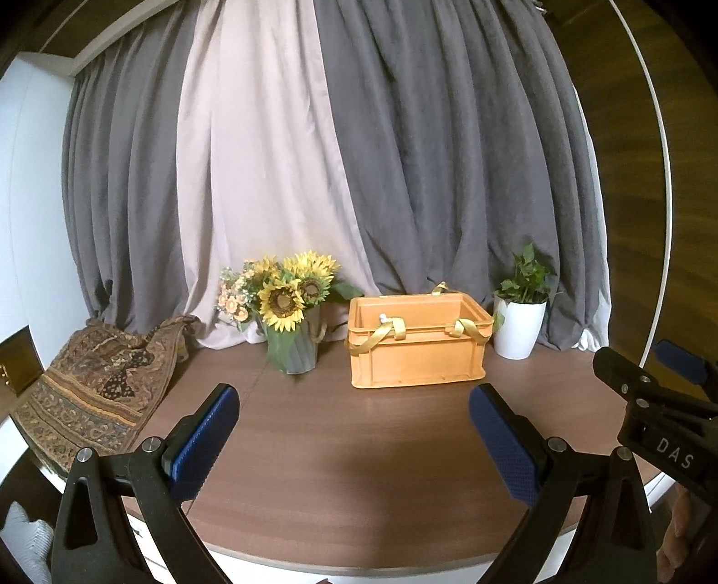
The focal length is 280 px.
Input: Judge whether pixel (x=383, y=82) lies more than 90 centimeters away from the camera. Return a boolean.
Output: false
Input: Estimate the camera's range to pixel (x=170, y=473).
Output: approximately 5.1 centimeters
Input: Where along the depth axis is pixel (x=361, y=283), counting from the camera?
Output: approximately 73.0 centimeters
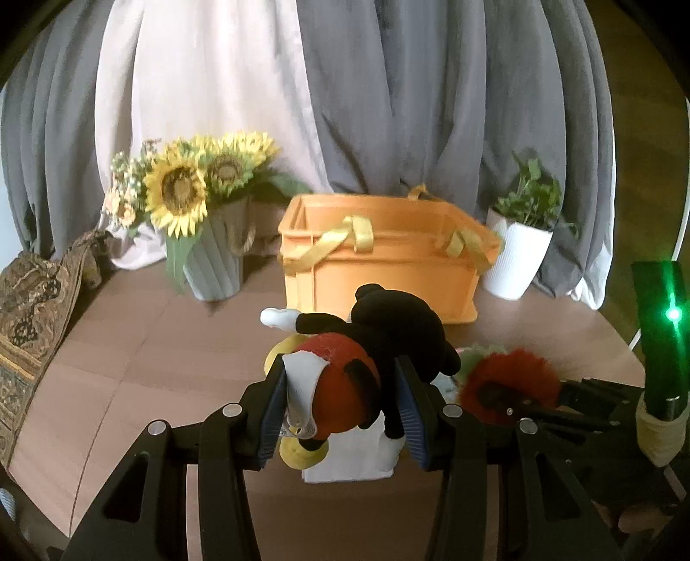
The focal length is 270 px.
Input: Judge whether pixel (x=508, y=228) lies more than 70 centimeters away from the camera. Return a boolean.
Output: false
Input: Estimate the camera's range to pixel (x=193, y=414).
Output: approximately 23.5 centimeters
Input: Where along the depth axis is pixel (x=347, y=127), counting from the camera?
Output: approximately 41.6 centimeters
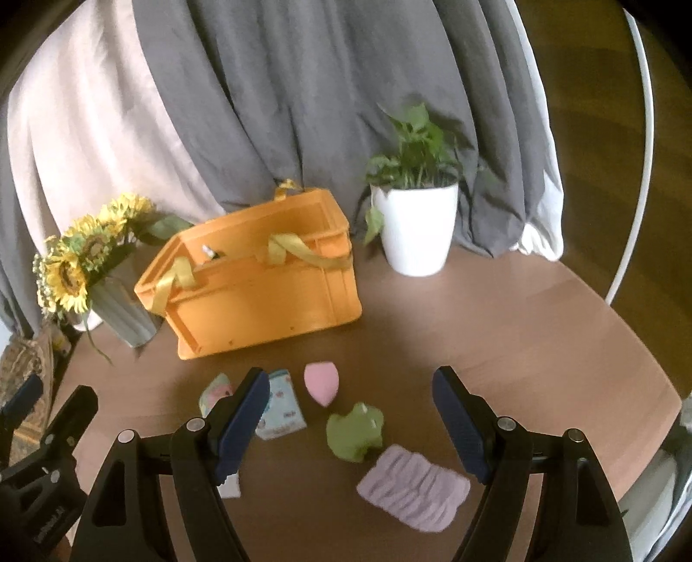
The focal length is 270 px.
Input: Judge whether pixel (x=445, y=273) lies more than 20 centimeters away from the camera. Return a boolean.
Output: true
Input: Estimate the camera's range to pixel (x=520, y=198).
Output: approximately 36.1 centimeters
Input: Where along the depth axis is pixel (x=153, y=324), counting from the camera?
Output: approximately 40.4 centimeters
